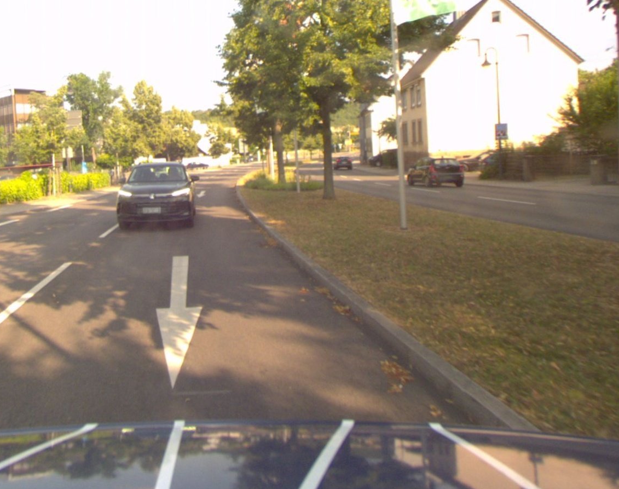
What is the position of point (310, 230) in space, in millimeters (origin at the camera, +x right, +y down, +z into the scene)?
(-109, -319, 11104)

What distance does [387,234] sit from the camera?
10707mm

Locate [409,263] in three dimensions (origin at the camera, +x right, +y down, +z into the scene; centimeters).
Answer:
(128, 23, 780)

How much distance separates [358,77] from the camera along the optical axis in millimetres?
13684

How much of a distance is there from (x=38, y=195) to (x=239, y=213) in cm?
1214

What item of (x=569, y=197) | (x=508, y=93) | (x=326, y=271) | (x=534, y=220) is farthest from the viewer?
(x=508, y=93)

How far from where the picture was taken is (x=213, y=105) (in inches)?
951

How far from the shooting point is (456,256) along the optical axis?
8.32 meters

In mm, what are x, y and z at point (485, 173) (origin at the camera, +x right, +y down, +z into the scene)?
(9087, -4102, 30430)

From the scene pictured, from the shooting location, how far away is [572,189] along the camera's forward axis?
73.6 feet

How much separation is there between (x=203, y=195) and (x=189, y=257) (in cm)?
1573

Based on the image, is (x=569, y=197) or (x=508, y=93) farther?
(x=508, y=93)

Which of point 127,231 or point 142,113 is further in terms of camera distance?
point 142,113

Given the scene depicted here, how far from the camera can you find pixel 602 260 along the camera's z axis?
8104mm

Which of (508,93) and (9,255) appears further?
(508,93)

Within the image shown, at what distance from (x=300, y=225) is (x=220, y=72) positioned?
243 inches

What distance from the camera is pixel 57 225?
42.7 ft

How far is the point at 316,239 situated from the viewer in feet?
32.8

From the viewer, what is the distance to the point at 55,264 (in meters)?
7.94

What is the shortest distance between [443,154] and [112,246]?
32.5 metres

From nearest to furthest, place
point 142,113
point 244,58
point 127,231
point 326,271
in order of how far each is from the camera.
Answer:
point 326,271 → point 127,231 → point 244,58 → point 142,113

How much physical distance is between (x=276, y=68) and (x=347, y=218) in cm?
433

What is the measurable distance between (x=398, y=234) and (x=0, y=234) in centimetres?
960
